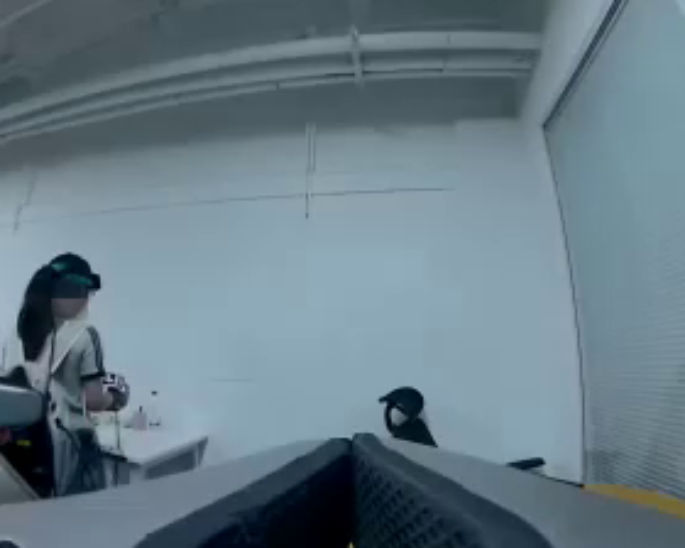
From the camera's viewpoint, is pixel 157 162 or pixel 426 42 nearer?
pixel 426 42

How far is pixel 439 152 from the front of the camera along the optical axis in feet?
7.44

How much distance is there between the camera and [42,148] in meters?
2.67

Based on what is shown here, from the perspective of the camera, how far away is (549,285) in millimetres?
2013

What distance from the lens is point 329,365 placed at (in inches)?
81.13

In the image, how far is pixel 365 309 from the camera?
2.10 metres

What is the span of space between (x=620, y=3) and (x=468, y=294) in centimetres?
160.7

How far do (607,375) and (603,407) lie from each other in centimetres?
16.0

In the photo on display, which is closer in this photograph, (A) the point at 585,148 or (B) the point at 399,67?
(A) the point at 585,148

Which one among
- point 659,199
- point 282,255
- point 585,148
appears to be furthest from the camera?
point 282,255

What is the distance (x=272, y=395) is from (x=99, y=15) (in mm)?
3159

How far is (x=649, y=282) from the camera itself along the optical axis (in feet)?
3.71

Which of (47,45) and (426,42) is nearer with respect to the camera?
(426,42)

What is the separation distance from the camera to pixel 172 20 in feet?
7.67

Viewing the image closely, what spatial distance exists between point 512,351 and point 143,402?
2242mm

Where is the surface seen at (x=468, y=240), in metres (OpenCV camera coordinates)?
(0.753, -0.193, 2.126)

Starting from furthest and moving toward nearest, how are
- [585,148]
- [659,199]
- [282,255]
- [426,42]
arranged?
[282,255] → [426,42] → [585,148] → [659,199]

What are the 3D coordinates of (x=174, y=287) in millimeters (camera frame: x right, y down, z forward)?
(-1071, 93, 2253)

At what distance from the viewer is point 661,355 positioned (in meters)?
1.06

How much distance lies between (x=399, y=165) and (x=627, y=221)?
138.2 centimetres

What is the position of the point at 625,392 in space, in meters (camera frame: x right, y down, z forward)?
(1.163, 0.506, 1.274)

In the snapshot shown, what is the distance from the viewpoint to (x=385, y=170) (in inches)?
89.72

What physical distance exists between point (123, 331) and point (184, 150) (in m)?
1.33
